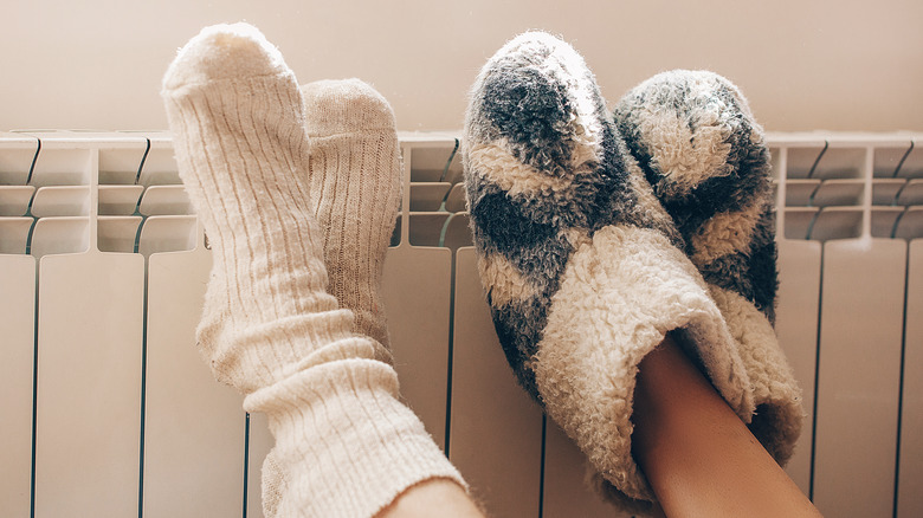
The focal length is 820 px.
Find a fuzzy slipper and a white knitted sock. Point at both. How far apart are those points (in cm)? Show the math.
Fuzzy slipper: at (580, 257), depth: about 52.0 cm
White knitted sock: at (354, 190), depth: about 56.8 cm
Offset in the image plane: about 15.6 cm
Depth offset = 56.8 - 52.0 = 4.8 cm
Straight-line distance = sqrt(offset in the image plane^2 + depth offset^2) = sqrt(15.6^2 + 4.8^2) = 16.3 cm
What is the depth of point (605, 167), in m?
0.530
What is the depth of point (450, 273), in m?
0.581
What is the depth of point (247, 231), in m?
0.497
